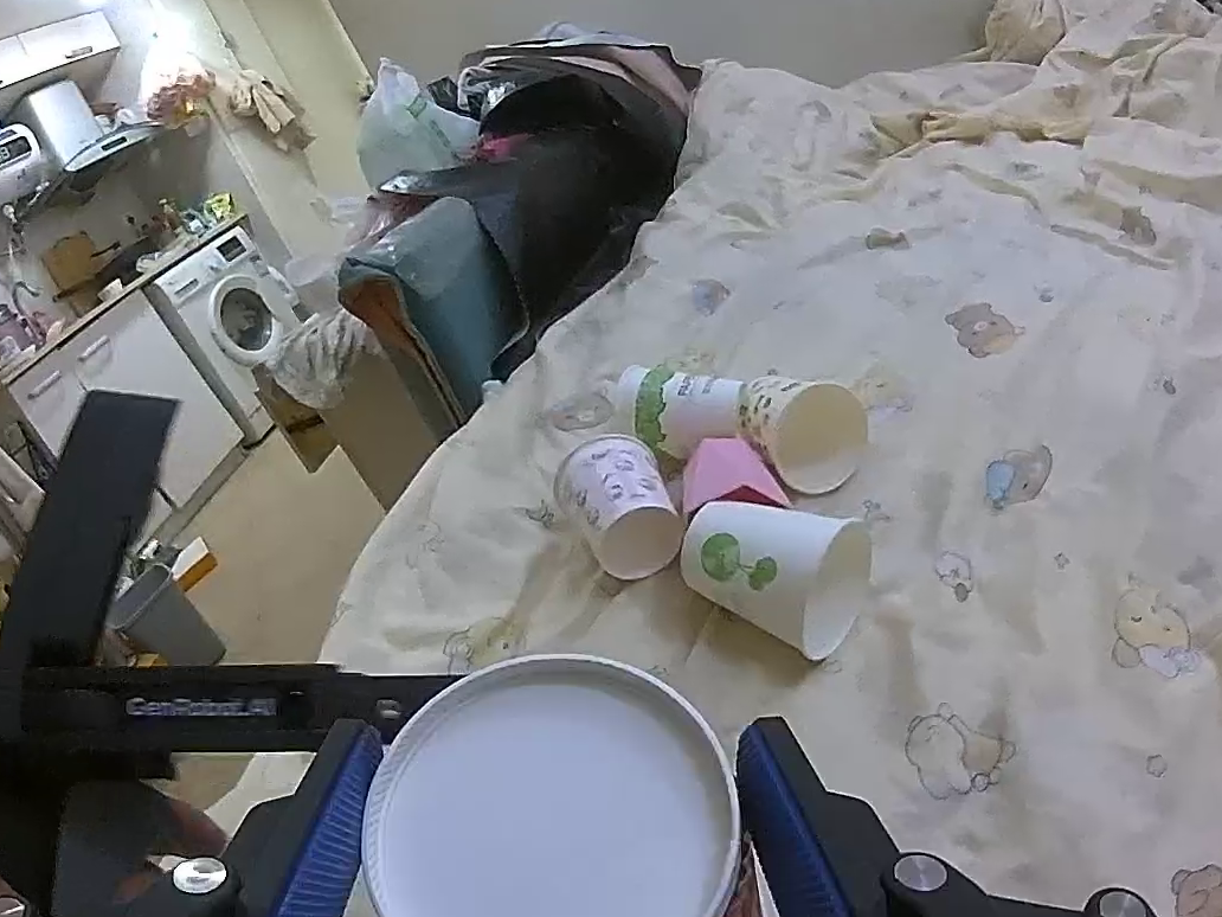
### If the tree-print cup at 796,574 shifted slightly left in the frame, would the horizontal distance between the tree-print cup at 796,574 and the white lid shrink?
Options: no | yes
yes

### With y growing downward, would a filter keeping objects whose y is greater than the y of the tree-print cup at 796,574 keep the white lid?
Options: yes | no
yes

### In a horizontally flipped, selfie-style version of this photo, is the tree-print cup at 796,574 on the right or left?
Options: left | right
left

